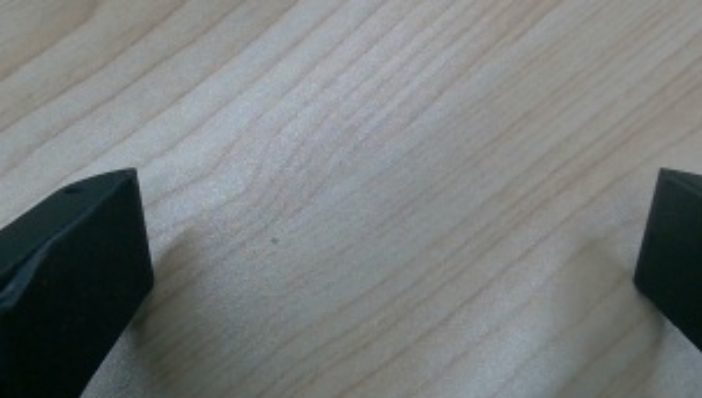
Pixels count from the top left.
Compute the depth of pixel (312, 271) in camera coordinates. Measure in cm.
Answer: 12.5 centimeters
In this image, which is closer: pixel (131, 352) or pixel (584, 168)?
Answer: pixel (131, 352)
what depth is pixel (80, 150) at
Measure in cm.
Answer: 13.6 centimeters
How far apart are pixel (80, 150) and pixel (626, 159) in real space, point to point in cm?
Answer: 14.7 centimeters
